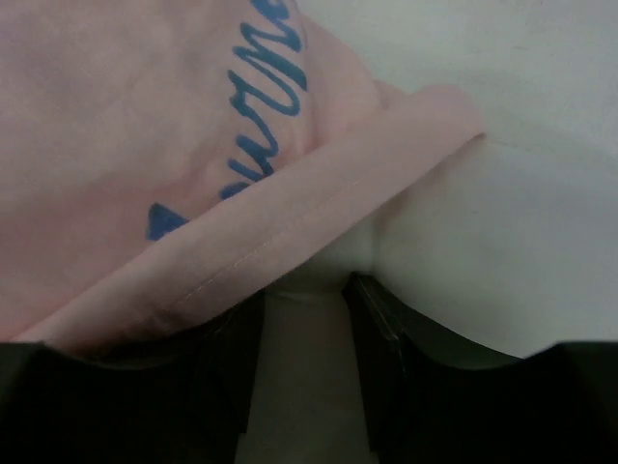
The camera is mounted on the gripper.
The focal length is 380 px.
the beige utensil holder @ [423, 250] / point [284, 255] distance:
beige utensil holder not found
